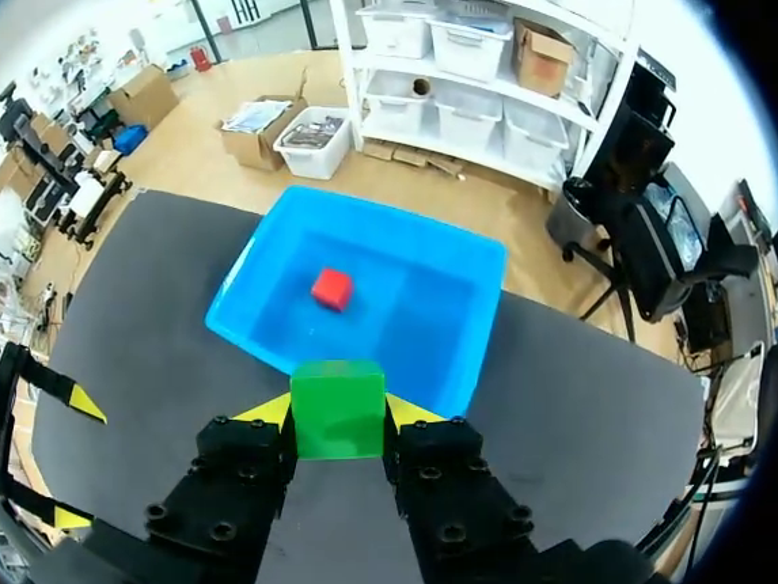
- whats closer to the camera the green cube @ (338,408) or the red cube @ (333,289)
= green cube
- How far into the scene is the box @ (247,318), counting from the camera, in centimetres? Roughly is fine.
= 28
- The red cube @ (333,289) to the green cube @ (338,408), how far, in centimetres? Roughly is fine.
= 18
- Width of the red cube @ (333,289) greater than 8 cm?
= no
